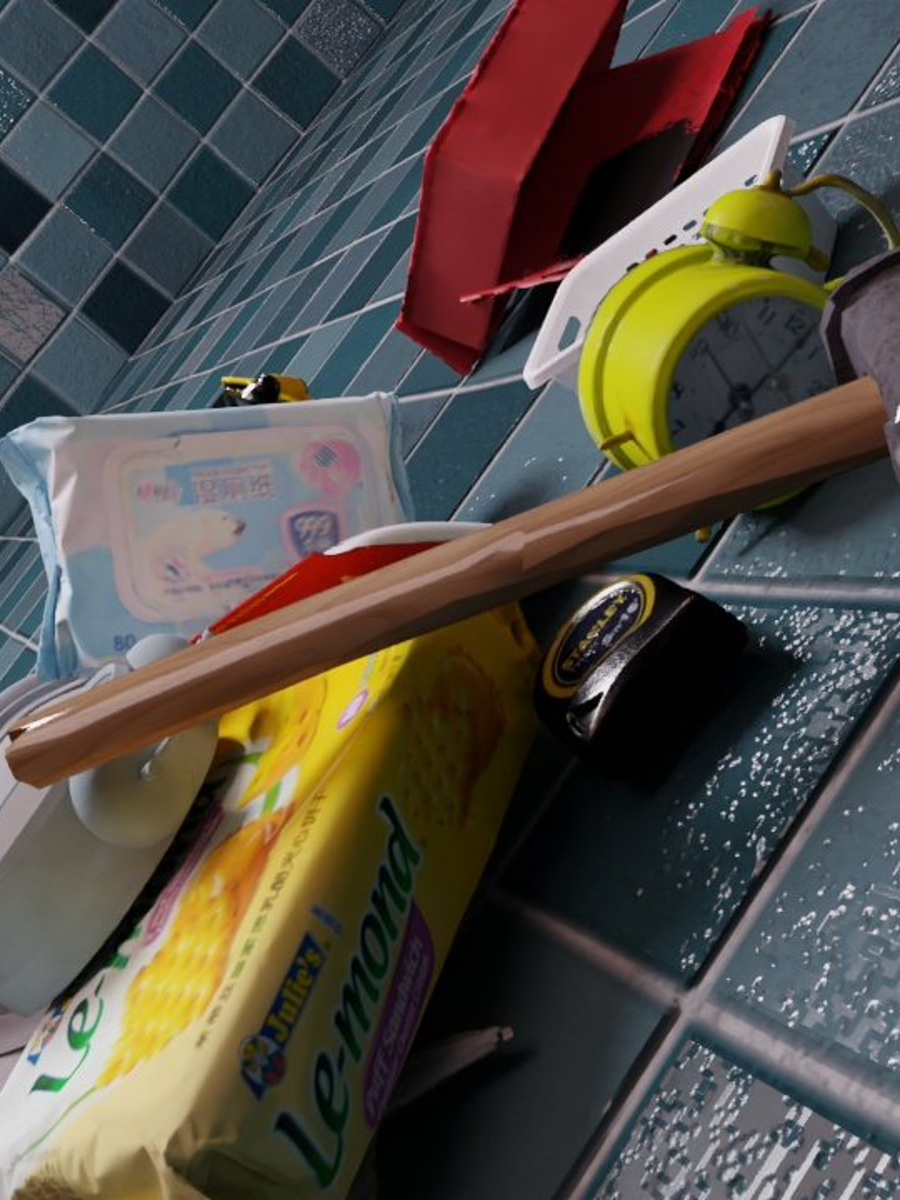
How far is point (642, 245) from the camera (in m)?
0.59
